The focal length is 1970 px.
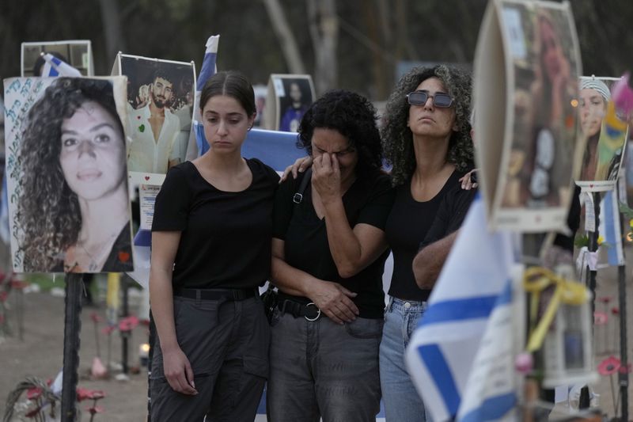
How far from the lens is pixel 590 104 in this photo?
29.2 ft

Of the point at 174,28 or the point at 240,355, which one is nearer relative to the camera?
the point at 240,355

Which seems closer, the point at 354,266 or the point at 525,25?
the point at 525,25

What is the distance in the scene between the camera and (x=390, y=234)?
6.60 meters

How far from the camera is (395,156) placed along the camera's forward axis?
686 cm

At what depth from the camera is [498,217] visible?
4.13m

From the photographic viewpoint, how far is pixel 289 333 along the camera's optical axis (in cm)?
687

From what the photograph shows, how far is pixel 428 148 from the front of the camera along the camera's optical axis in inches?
261

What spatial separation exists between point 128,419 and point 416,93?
634 centimetres

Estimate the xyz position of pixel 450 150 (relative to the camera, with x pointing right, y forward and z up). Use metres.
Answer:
(0.45, 6.67, 0.21)

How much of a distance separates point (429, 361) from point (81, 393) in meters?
5.14

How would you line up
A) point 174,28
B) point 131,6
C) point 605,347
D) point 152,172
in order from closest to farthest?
point 152,172 < point 605,347 < point 131,6 < point 174,28

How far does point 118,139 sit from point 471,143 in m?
1.33

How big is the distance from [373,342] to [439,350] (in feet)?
7.71

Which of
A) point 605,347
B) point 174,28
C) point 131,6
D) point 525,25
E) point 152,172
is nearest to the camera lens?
point 525,25

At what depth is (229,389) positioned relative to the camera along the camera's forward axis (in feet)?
22.5

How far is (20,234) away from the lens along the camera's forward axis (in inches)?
280

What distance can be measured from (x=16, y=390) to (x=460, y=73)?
3204 millimetres

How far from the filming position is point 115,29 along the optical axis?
4847 cm

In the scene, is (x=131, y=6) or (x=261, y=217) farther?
(x=131, y=6)

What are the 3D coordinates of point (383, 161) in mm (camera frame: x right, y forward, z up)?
(248, 7320, 182)

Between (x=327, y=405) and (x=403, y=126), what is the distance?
1.01 metres

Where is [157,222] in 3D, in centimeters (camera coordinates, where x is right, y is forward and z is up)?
(-53, 658, -4)
